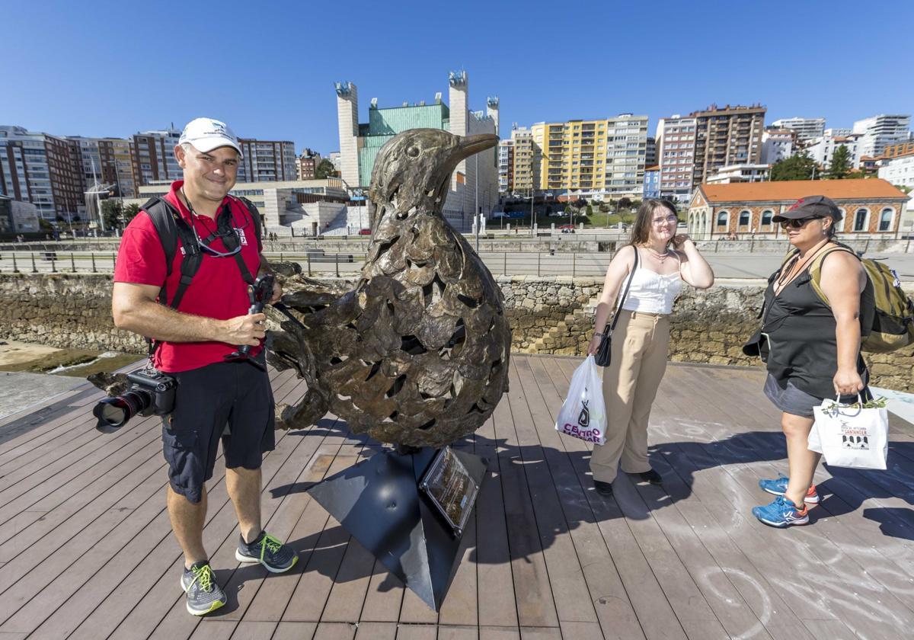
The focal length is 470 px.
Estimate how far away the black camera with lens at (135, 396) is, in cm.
183.2
